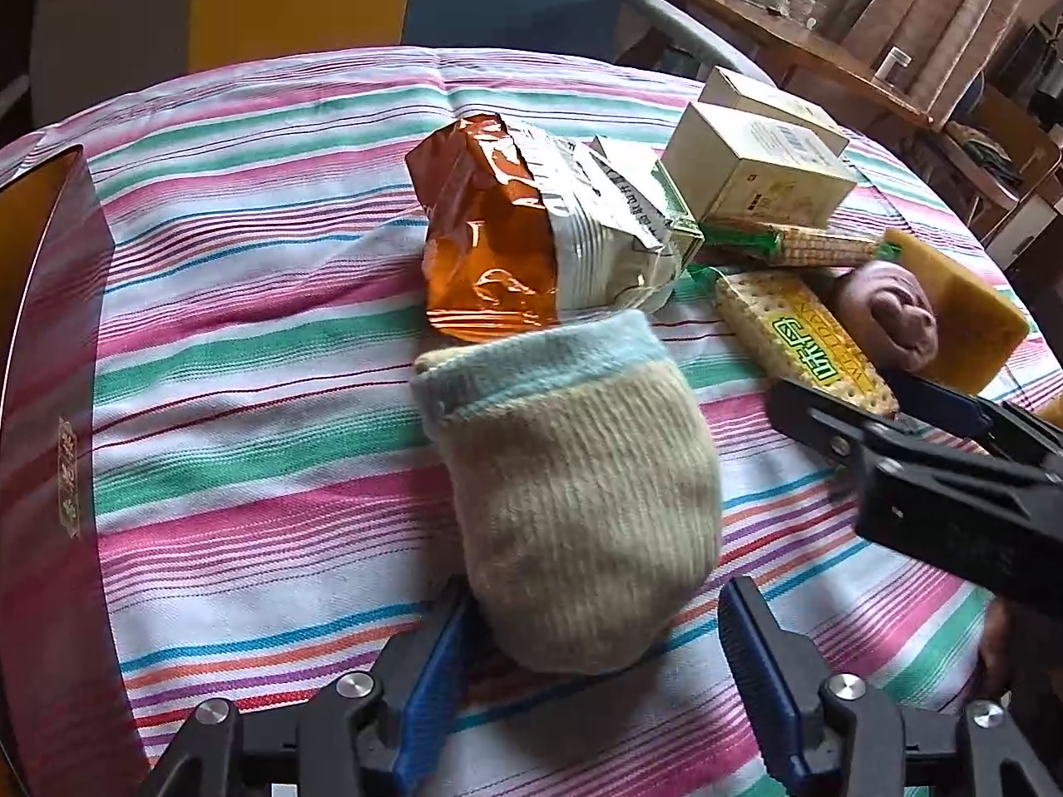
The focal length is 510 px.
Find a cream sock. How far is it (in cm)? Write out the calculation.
Location: (571, 437)
Edges: (537, 332), (635, 659)
Apparent size = √((635 − 537)² + (659 − 332)²) = 341 px
True size ≈ 7.4 cm
Depth = focal length × true size / apparent size = 510 × 7.4 / 341 = 11.1 cm
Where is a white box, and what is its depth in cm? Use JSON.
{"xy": [738, 91], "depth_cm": 25.5}
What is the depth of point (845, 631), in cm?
14.7
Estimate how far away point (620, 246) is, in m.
0.138
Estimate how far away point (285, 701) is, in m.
0.094
